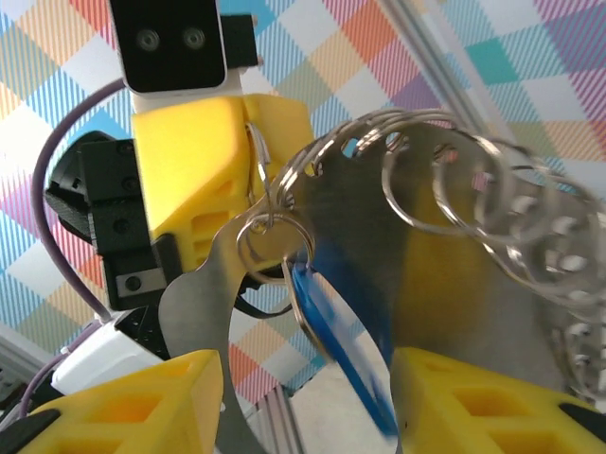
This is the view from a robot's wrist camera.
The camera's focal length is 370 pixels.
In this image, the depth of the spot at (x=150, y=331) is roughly 26 centimetres.
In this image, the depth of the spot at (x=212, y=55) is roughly 16 centimetres.
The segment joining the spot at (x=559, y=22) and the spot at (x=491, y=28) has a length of 11 centimetres.
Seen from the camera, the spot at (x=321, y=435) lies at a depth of 70 centimetres.
